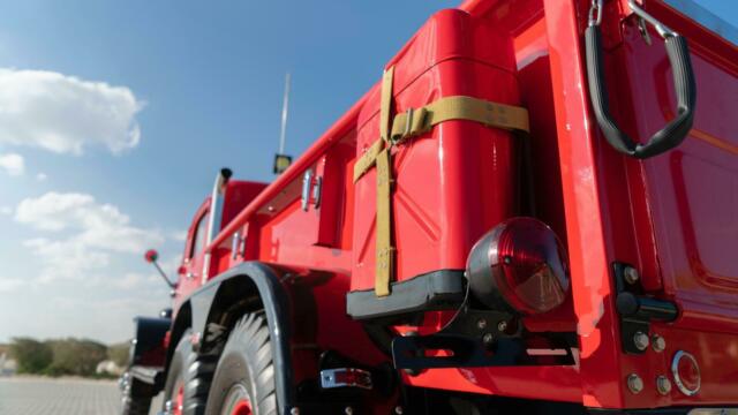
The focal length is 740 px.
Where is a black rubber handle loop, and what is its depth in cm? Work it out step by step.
Pixel: (680, 89)
Endpoints: (585, 46), (686, 135)
Apparent size = sqrt((686 - 585)**2 + (135 - 46)**2) = 135 px
Actual size ~ 17.8 cm
Distance from the camera = focal length * actual size / apparent size = 740 * 17.8 / 135 = 97.6 cm
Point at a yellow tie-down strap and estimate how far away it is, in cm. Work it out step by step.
Pixel: (414, 129)
Endpoints: (375, 293), (456, 97)
Apparent size = sqrt((456 - 375)**2 + (293 - 97)**2) = 212 px
Actual size ~ 34.4 cm
Distance from the camera = focal length * actual size / apparent size = 740 * 34.4 / 212 = 120.1 cm
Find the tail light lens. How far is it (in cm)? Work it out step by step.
Pixel: (519, 268)
Endpoints: (468, 259), (567, 276)
Apparent size = sqrt((567 - 468)**2 + (276 - 259)**2) = 100 px
Actual size ~ 13.2 cm
Distance from the camera = focal length * actual size / apparent size = 740 * 13.2 / 100 = 97.7 cm
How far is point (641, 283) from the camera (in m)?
0.997
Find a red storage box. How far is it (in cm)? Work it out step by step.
Pixel: (441, 164)
Endpoints: (401, 311), (473, 21)
Apparent size = sqrt((473 - 401)**2 + (311 - 21)**2) = 299 px
Actual size ~ 46.6 cm
Distance from the camera = focal length * actual size / apparent size = 740 * 46.6 / 299 = 115.3 cm
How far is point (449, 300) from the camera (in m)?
1.061
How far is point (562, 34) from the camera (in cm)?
109.7
